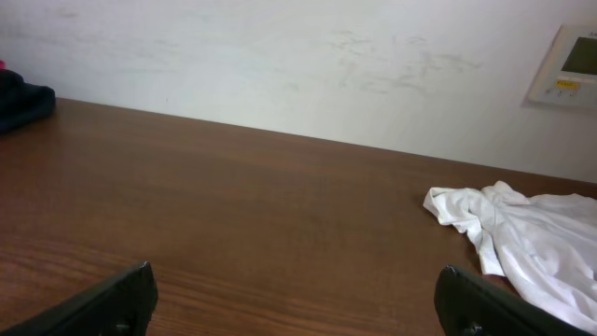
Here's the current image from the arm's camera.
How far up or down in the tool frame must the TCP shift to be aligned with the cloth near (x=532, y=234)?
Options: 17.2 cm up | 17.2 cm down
17.2 cm down
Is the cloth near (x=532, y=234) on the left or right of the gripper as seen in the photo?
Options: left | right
right
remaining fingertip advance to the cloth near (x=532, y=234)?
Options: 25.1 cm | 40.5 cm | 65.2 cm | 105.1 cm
25.1 cm
